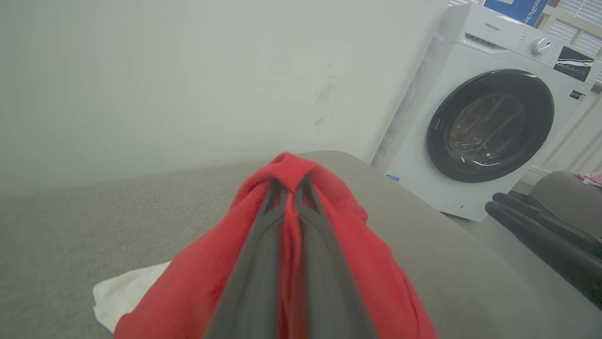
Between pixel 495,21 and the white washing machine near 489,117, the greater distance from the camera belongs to the white washing machine near 489,117.
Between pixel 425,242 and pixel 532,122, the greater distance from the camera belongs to pixel 532,122.
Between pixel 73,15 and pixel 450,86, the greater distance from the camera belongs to pixel 450,86.
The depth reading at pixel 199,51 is 44.1 centimeters.
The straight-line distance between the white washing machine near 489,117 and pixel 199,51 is 143.5 centimeters.
